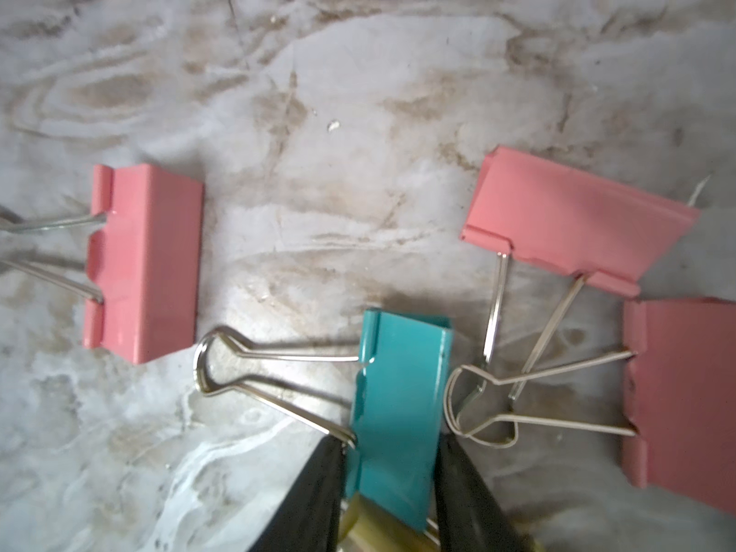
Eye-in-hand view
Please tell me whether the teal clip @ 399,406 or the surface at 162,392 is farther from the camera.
the surface at 162,392

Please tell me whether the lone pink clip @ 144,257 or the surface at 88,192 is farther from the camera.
the surface at 88,192

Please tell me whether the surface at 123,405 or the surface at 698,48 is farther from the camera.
the surface at 123,405

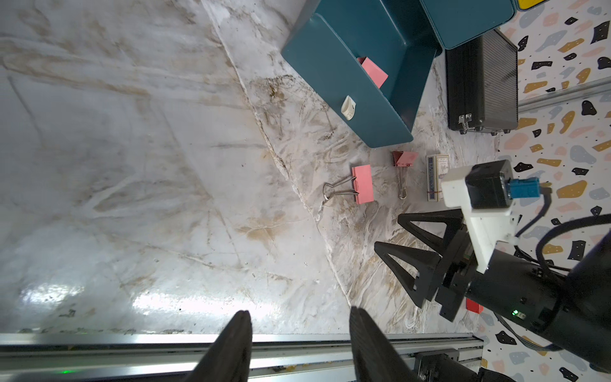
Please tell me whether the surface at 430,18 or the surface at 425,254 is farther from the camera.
the surface at 430,18

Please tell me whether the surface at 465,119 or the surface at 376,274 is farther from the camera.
the surface at 465,119

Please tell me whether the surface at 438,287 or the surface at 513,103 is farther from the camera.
the surface at 513,103

